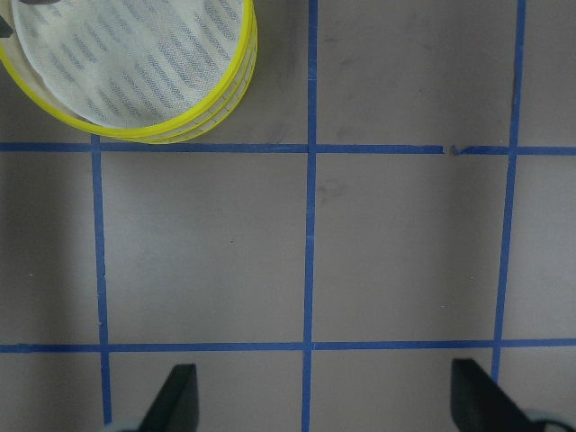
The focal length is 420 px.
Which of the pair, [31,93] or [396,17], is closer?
[31,93]

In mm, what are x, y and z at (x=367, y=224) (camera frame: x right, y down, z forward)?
(88, 13, 494)

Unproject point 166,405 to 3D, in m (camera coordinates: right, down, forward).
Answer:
(-0.035, 0.054, 0.116)

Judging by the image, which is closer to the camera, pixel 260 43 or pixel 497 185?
pixel 260 43

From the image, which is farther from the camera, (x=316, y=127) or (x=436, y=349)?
(x=436, y=349)

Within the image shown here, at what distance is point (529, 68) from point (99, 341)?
0.60 metres

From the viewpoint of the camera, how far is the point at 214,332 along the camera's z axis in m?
0.50

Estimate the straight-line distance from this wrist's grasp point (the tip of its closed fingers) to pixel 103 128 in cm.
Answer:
28.6

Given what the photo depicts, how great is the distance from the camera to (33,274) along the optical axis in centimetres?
48.4

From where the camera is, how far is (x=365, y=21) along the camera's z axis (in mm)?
463

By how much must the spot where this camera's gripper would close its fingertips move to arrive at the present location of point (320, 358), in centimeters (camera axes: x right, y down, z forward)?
(2.3, 12.0, 35.4)

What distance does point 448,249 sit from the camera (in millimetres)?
502

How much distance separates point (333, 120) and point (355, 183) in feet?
0.25

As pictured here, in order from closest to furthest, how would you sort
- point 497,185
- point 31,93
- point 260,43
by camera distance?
point 31,93 → point 260,43 → point 497,185

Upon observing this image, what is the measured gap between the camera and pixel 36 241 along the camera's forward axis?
479 mm

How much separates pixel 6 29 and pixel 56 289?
0.30 m

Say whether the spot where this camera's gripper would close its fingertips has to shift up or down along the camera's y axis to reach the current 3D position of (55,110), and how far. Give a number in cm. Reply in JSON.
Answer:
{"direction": "up", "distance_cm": 14.6}

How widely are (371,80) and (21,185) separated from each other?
0.41 m

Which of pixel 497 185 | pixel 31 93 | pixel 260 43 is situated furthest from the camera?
pixel 497 185

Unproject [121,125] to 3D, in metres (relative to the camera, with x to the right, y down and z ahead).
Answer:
(-0.157, -0.080, 0.381)

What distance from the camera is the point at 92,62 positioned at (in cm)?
37.4

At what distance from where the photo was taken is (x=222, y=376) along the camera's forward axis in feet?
1.68

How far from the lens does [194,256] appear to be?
49.0cm

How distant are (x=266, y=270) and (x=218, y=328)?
92mm

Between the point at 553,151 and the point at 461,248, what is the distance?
15.8 cm

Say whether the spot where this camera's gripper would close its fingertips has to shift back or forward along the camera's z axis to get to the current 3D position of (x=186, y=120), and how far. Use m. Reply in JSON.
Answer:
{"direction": "forward", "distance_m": 0.190}

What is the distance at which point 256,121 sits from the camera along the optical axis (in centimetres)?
47.2
